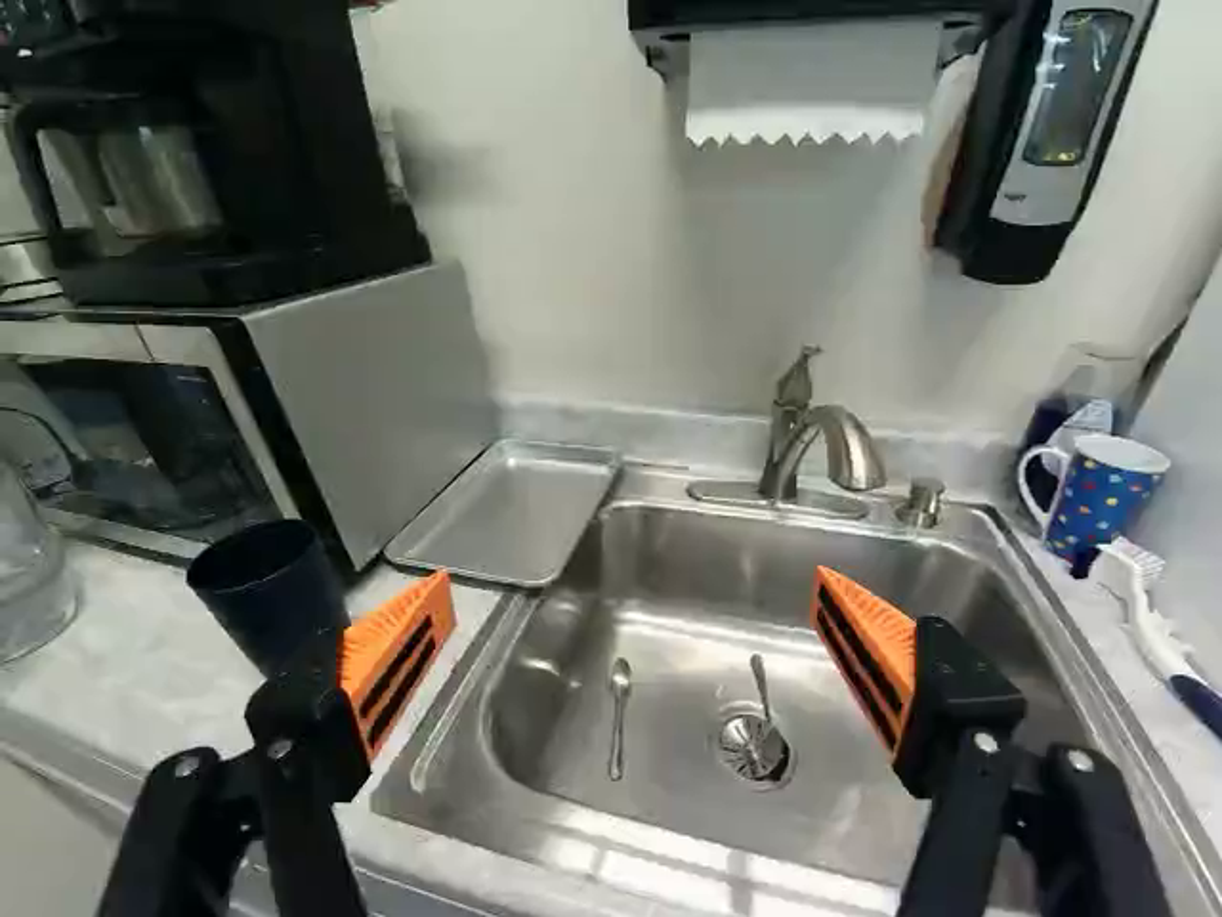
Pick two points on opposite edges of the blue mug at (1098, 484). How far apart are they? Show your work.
Real span ≈ 11.8 cm
Edges: (1076, 439), (1122, 531)
Span in pixels = sqrt((1122 - 1076)^2 + (531 - 439)^2) = 103 px
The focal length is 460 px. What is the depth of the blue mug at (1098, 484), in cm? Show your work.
Depth = focal length * real span / span in pixels = 460 * 11.8 / 103 = 52.7 cm
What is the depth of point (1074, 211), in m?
0.444
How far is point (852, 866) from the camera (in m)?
0.480
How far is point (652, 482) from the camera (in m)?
0.740
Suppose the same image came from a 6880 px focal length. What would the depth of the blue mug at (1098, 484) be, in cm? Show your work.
Depth = focal length * real span / span in pixels = 6880 * 11.8 / 103 = 788.2 cm
